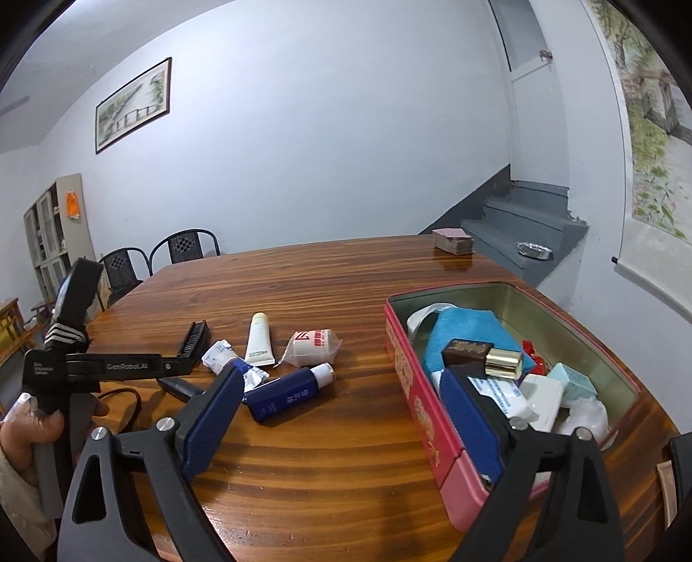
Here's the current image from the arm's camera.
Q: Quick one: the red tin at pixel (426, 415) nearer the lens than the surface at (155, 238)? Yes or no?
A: Yes.
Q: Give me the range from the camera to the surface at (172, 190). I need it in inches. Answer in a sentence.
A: The distance between the lens and the surface at (172, 190) is 70 in.
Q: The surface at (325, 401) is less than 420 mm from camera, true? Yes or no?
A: Yes.
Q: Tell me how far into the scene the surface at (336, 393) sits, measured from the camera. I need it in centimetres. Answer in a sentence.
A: Looking through the camera, the surface at (336, 393) is about 25 cm away.
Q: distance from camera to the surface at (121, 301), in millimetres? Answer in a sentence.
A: From the lens, the surface at (121, 301) is about 532 mm away.
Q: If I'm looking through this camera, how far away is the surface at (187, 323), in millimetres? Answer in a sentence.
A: Along the camera's viewing axis, the surface at (187, 323) is 398 mm out.
